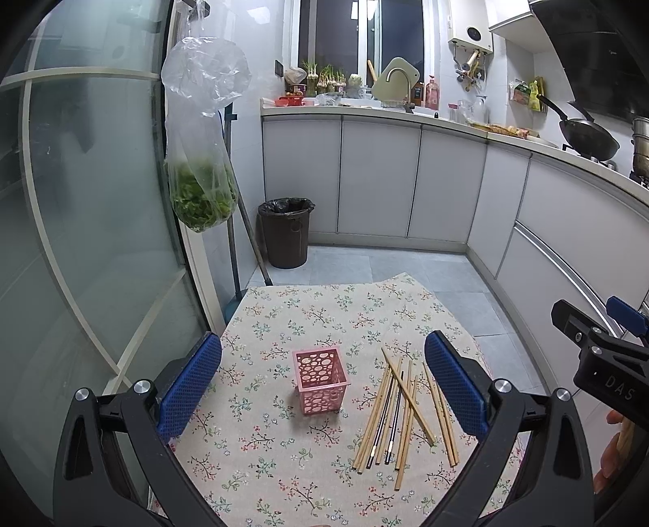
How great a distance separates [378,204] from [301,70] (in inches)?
43.46

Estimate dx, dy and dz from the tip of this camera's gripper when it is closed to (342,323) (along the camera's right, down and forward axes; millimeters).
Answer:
(41, 102, 439)

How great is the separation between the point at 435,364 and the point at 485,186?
4.603 feet

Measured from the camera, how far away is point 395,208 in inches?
51.34

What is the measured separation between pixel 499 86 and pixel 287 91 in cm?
151.3

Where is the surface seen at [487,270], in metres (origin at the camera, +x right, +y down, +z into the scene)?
(0.872, 0.029, 1.135)

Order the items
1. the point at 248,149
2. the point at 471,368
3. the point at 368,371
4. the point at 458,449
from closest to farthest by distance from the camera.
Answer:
1. the point at 471,368
2. the point at 458,449
3. the point at 368,371
4. the point at 248,149

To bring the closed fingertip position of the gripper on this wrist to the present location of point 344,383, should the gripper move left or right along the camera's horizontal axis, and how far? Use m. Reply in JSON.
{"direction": "right", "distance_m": 0.030}

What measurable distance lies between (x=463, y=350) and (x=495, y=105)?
1726mm

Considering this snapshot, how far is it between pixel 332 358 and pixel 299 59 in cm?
198.3

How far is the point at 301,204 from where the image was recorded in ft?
4.124

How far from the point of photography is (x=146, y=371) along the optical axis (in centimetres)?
29.4

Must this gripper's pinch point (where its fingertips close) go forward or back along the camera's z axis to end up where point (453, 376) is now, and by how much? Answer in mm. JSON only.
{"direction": "back", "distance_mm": 49}

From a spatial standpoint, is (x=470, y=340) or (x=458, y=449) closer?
(x=458, y=449)

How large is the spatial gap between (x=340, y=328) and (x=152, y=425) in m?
0.524

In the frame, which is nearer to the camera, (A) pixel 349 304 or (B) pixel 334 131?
(A) pixel 349 304

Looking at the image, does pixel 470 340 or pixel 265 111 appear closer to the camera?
pixel 470 340

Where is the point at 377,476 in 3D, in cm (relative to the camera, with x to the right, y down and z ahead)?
(8.2, 33.2, 27.9)

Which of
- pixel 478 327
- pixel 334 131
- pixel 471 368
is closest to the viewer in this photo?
pixel 471 368

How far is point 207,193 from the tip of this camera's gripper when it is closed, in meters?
0.262

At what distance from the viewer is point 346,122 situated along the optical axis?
1080 millimetres

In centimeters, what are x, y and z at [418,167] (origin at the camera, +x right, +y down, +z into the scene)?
(49.0, -50.7, 117.0)

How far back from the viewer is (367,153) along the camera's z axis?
1.157m

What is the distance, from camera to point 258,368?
1.517 feet

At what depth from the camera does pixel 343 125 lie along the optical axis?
42.95 inches

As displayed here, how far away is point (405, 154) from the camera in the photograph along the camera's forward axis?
1.141m

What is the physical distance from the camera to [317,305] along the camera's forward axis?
2.026 feet
